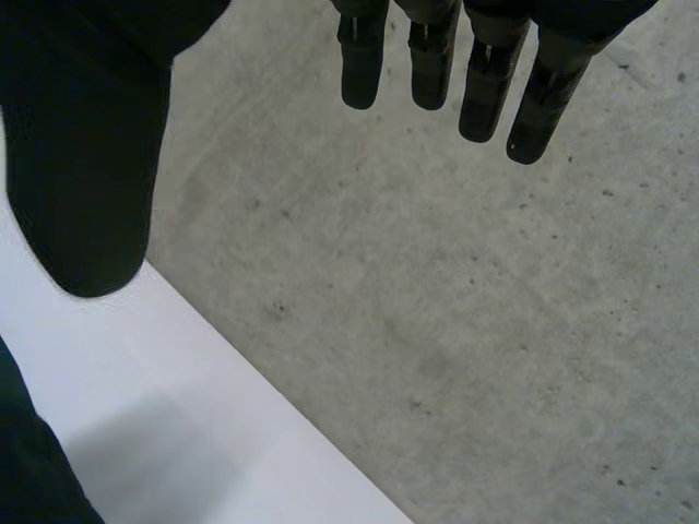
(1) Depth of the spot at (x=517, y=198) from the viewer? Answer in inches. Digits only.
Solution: 19.9
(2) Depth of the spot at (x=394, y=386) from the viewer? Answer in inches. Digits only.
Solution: 20.7
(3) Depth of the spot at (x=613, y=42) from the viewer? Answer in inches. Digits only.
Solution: 19.4
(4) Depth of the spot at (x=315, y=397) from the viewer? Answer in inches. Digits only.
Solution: 21.1
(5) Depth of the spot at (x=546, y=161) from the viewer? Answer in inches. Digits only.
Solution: 19.7
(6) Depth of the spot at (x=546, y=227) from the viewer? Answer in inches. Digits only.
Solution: 19.8
